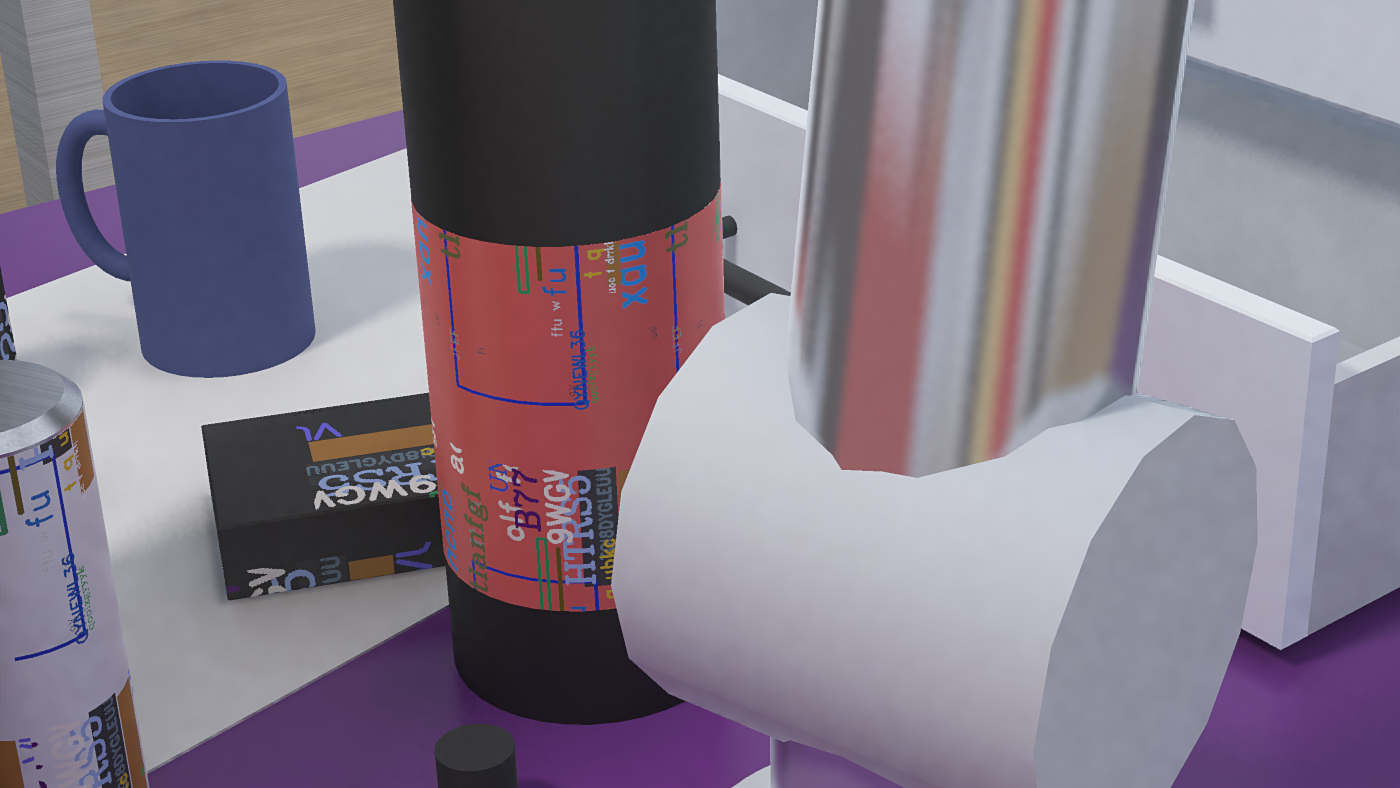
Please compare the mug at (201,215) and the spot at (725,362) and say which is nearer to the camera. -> the spot at (725,362)
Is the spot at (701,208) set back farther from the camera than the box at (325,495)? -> no
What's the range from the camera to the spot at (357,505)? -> 0.750 meters
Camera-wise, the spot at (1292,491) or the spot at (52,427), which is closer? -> the spot at (52,427)
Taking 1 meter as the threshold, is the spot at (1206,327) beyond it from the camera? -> no
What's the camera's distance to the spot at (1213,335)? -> 0.681 meters
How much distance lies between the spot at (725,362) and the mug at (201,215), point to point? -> 0.408 meters
